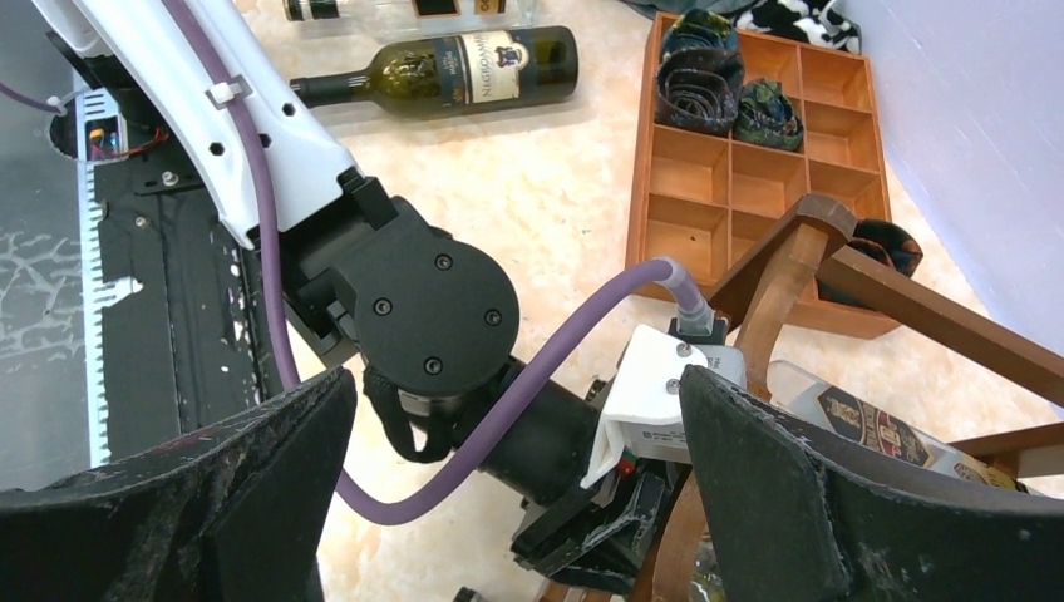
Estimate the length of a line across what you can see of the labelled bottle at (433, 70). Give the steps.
Physical span: about 7.2 cm
Opposite edges: (430, 40), (439, 114)
Span in the image = sqrt((439 - 430)^2 + (114 - 40)^2) = 75 px
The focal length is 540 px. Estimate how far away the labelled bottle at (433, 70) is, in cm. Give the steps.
Distance = focal length * physical span / span in the image = 540 * 7.2 / 75 = 51.8 cm
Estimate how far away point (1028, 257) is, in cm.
54.5
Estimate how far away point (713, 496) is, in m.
0.12
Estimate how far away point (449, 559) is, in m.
0.43
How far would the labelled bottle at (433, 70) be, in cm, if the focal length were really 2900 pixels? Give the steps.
Distance = focal length * physical span / span in the image = 2900 * 7.2 / 75 = 278.4 cm
